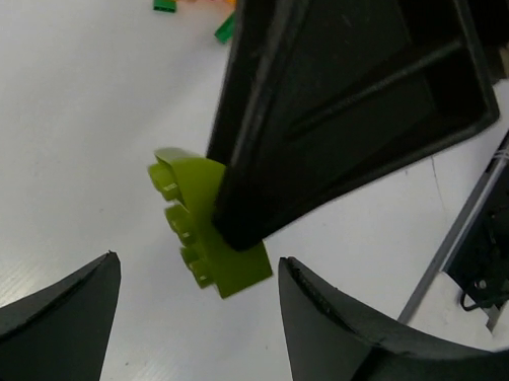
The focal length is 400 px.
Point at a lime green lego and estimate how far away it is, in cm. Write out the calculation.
Pixel: (187, 177)
Opposite edges: (171, 148), (242, 289)
Span in the image = √((242 - 171)² + (289 - 148)²) = 158 px
Actual span ≈ 4.9 cm
Distance = focal length · actual span / span in the image = 400 · 4.9 / 158 = 12.4 cm
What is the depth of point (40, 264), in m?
0.344
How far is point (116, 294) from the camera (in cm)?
14.5
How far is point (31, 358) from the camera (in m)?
0.081
